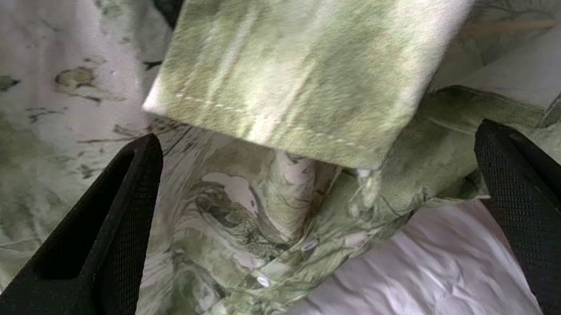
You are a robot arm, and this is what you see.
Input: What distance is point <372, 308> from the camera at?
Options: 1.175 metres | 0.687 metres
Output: 0.687 metres
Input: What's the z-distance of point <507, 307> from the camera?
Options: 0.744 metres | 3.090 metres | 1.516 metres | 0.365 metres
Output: 0.744 metres
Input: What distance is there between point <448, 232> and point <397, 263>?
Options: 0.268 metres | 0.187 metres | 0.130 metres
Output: 0.130 metres
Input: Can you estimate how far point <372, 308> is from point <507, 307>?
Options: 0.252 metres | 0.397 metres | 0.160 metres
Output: 0.252 metres
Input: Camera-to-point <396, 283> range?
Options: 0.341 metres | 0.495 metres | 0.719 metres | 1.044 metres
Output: 0.719 metres
